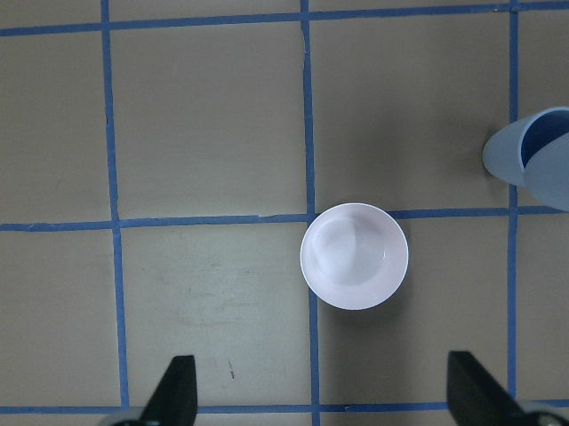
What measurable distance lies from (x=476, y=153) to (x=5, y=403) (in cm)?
67.1

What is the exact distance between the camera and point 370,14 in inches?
19.06

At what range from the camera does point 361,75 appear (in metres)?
0.488

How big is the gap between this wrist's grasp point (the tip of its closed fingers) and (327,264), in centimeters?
34.1

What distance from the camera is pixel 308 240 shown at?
1.592ft

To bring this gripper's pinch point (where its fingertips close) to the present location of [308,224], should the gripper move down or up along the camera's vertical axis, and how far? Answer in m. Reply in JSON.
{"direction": "up", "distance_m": 0.043}

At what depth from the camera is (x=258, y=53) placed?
49.1cm

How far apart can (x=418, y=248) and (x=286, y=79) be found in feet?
0.848

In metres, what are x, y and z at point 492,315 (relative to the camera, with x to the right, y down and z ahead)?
(0.247, 0.126, 0.499)

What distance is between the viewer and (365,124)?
19.35 inches

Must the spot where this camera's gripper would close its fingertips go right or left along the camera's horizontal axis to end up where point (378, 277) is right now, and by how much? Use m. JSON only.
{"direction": "right", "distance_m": 0.095}

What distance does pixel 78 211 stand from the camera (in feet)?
1.673

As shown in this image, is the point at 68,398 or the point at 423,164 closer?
the point at 423,164

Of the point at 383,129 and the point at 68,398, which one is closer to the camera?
the point at 383,129

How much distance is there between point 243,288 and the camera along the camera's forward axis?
1.667 ft

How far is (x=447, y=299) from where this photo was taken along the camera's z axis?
0.500 m

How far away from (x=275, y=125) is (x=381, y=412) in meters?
0.378

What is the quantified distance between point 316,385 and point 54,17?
55.5 cm

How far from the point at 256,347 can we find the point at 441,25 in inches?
17.59

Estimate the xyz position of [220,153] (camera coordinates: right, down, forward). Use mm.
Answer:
(-83, -71, 500)

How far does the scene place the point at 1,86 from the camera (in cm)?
50.4

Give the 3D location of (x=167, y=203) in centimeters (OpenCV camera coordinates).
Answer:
(-14.9, -1.1, 50.6)

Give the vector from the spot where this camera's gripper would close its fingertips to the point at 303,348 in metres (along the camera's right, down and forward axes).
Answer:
(0.007, 0.110, 0.349)

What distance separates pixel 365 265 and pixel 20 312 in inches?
17.26
